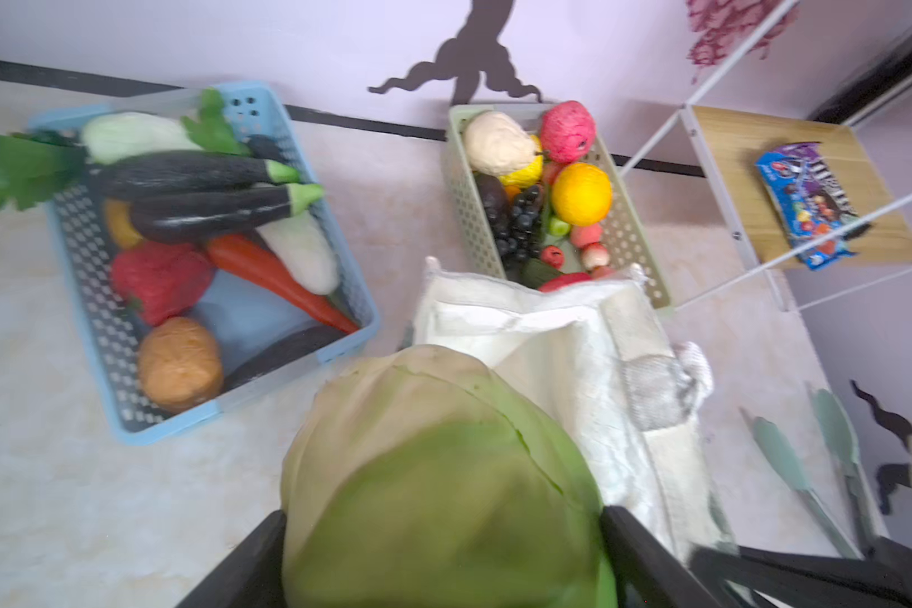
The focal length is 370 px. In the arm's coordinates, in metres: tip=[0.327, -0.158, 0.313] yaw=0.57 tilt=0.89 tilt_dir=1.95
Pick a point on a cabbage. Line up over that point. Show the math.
Cabbage: at (425, 434)
Going straight down, the gripper lands at: (440, 535)
Gap right in the image ~ -0.009 m
Gap up in the image ~ 0.020 m
Image right, in the arm's axes = (cos(yaw), sin(yaw)) = (cos(0.57), sin(0.57)) = (0.842, 0.540)
Image up, in the arm's axes = (-sin(yaw), cos(yaw)) = (-0.540, 0.842)
Move = gap right * image right + gap up * image up = -0.009 * (0.842, 0.540) + 0.020 * (-0.540, 0.842) = (-0.018, 0.012) m
Target = tip + move = (0.327, -0.158) + (-0.018, 0.012) = (0.309, -0.146) m
Length of the move = sqrt((-0.018)**2 + 0.012**2) = 0.022 m
Lined up before the move (within 0.02 m)? 0.022 >= 0.02, so no
